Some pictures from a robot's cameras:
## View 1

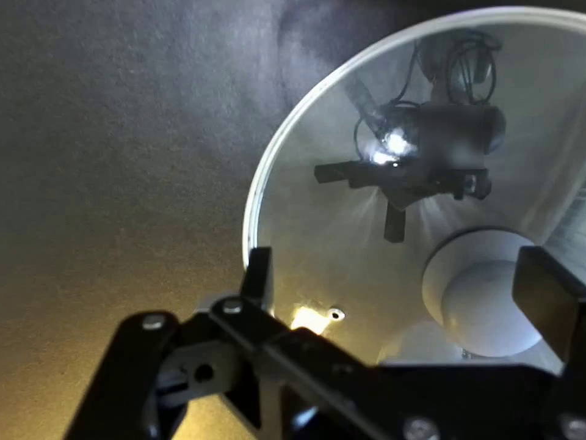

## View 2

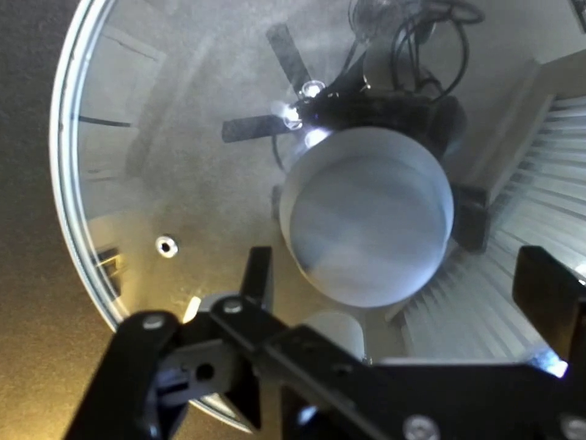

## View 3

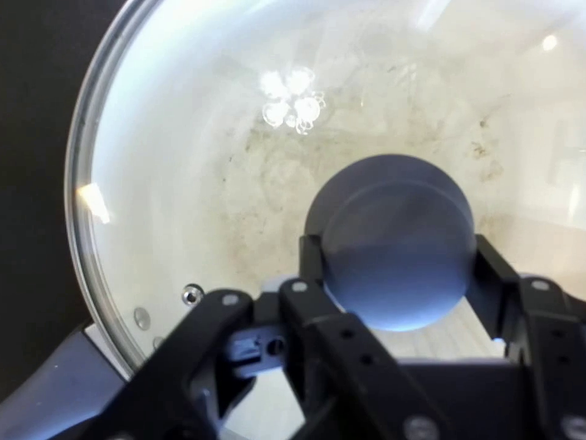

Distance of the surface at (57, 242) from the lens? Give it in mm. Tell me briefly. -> About 297mm.
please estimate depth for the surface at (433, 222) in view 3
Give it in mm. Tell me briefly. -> Estimated at 151mm.
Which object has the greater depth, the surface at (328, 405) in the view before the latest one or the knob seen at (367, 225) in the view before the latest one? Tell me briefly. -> Farther: the knob seen at (367, 225) in the view before the latest one
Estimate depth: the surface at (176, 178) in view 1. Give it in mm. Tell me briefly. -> Approximately 275mm.
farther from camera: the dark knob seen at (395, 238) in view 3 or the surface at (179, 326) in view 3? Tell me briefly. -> It's the dark knob seen at (395, 238) in view 3.
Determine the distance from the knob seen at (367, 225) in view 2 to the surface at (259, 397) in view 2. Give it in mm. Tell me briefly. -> That's roughly 69mm.
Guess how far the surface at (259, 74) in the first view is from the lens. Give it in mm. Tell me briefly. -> Estimated at 245mm.
